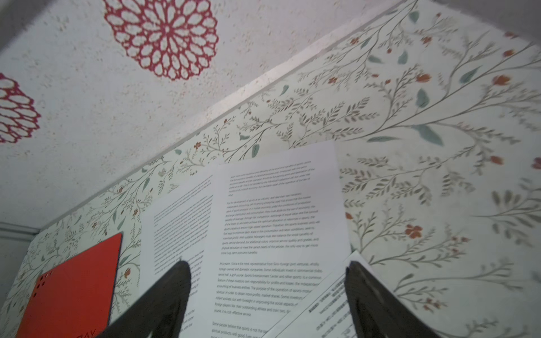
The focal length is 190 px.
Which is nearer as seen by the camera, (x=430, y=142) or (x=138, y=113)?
(x=430, y=142)

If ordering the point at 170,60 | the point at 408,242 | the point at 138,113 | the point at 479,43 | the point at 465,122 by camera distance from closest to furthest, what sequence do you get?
1. the point at 408,242
2. the point at 465,122
3. the point at 479,43
4. the point at 170,60
5. the point at 138,113

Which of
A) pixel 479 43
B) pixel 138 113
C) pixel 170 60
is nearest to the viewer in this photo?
pixel 479 43

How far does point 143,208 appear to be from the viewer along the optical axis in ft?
1.308

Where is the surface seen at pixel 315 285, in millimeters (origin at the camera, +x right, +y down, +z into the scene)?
(52, 127, 211)

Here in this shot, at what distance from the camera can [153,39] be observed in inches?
12.81

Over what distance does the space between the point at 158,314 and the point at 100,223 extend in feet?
1.706

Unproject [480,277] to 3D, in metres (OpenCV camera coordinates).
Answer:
(0.183, 0.092, 0.164)

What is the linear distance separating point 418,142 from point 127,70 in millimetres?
481

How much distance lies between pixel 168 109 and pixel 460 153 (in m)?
0.502

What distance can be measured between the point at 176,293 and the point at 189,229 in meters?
0.261

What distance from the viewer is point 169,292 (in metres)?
0.075

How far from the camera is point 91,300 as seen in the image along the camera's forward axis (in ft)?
1.108

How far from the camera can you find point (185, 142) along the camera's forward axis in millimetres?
439

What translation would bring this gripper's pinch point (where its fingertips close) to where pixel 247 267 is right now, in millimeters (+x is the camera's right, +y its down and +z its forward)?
(-27, 77, 155)

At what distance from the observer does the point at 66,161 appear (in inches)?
17.88

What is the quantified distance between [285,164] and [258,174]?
4.7cm

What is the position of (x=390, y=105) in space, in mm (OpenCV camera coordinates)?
(172, -78, 267)

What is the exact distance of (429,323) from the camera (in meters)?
0.164

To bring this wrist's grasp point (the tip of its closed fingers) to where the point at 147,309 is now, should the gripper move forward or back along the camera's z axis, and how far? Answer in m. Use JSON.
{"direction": "back", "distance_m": 0.031}

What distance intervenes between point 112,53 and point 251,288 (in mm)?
417

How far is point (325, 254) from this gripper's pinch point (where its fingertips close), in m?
0.150

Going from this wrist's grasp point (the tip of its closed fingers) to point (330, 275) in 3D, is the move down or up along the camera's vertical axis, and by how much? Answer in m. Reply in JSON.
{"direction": "down", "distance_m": 0.065}

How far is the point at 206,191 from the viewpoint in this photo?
13.46 inches

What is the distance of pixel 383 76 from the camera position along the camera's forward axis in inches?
11.48

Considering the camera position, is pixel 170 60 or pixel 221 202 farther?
pixel 170 60

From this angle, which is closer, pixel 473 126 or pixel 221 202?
pixel 473 126
